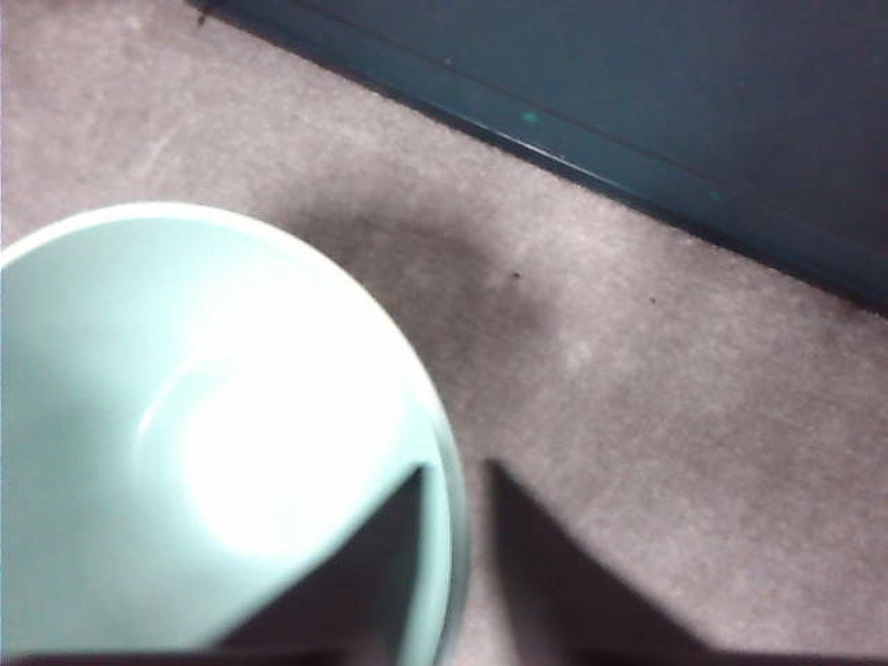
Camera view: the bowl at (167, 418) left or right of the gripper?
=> Left.
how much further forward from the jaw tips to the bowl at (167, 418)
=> 4.1 cm.
